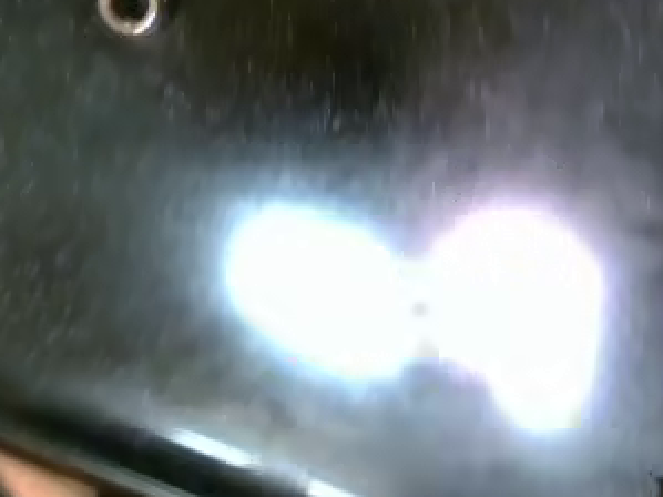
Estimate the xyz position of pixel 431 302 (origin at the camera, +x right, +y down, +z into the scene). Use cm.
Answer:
(3.2, 1.8, 23.7)

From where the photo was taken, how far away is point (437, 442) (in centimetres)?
24.8

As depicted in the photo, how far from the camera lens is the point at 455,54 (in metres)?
0.22

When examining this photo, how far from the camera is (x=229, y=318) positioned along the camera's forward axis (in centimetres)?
24.0

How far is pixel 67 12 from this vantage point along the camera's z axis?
0.716ft

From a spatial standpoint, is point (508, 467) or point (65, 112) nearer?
point (65, 112)

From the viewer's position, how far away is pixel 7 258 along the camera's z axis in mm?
237

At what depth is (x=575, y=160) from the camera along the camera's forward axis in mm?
226

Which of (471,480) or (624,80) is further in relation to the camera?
(471,480)

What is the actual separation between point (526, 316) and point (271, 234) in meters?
0.09

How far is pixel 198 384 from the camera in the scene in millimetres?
246

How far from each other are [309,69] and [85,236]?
0.09 m

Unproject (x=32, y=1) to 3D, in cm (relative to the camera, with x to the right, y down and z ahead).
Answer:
(-9.3, -7.7, 21.8)

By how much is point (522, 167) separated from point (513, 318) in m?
0.05

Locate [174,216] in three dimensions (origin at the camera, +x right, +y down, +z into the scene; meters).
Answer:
(-0.052, -0.010, 0.232)

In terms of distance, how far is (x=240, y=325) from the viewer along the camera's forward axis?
0.788ft

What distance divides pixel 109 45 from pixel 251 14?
0.04 meters

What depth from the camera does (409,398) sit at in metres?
0.24

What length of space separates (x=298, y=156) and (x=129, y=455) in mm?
122

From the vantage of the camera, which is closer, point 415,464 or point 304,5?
point 304,5
